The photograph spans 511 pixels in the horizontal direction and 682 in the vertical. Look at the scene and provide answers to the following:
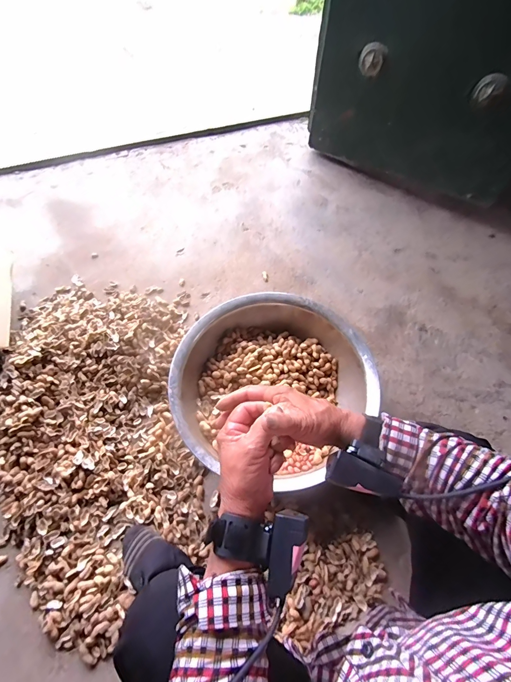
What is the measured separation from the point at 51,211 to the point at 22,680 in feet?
4.122

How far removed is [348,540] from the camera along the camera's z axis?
681 mm

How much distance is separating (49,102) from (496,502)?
212.1 centimetres

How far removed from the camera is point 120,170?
1.210 m

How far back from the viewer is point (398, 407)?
81.5 cm

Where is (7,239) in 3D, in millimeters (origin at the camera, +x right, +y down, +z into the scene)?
(-792, -325, 1047)

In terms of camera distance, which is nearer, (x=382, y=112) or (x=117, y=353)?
(x=117, y=353)

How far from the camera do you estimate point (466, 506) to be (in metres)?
0.325

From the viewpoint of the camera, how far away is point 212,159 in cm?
127.0

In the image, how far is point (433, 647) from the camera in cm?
25.2

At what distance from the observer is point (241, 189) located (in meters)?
1.179

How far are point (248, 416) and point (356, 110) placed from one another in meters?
1.199

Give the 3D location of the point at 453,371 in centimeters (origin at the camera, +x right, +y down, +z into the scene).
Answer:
(52.4, 8.1, 86.6)

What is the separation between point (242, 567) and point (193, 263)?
0.887 m

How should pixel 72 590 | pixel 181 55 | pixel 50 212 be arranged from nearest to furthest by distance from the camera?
pixel 72 590 < pixel 50 212 < pixel 181 55

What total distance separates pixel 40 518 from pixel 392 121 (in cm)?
147.6

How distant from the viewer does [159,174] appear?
122.5 centimetres

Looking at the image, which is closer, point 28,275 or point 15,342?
point 15,342

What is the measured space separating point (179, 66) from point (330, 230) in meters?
1.666

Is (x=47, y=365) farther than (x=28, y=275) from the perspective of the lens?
No

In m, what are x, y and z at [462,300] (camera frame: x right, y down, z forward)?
(0.632, -0.125, 1.003)

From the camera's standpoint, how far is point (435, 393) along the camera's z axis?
2.784 feet

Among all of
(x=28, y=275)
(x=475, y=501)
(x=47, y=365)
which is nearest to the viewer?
(x=475, y=501)
